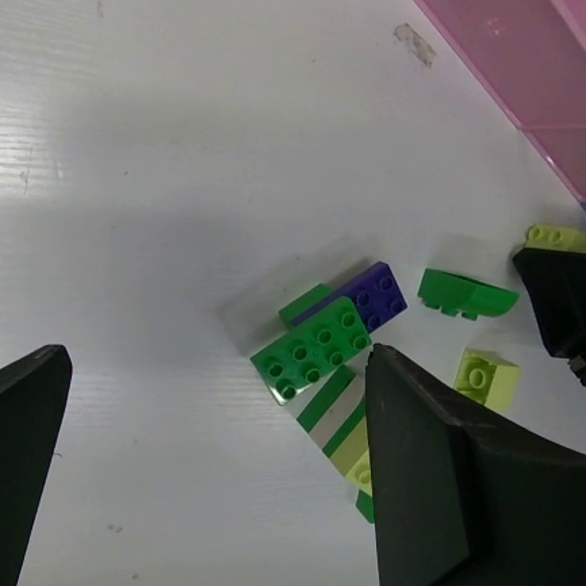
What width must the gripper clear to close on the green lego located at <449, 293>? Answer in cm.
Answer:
Around 2.2 cm.
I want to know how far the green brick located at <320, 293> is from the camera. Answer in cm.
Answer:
Around 31.3 cm.
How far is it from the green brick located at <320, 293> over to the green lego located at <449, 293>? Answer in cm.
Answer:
Around 7.8 cm.
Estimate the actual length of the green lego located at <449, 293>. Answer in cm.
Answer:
Around 5.3 cm.
